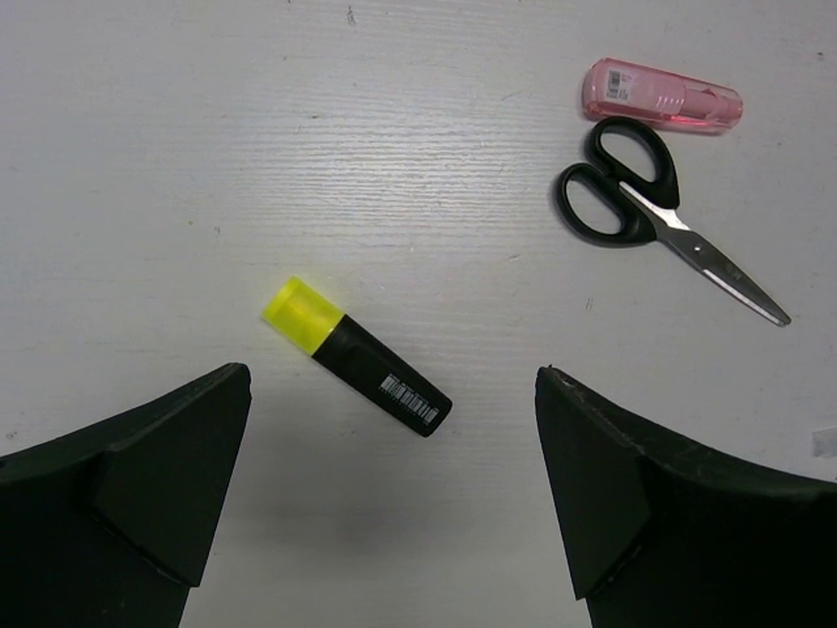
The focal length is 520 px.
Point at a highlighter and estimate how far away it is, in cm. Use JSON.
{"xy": [306, 319], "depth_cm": 24.9}
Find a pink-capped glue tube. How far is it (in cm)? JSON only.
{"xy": [620, 88], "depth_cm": 25.6}
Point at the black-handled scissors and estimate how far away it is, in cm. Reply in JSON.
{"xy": [644, 206], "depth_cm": 27.0}
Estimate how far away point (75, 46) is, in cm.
24.2
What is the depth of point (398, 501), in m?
0.273
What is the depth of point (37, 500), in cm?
6.6
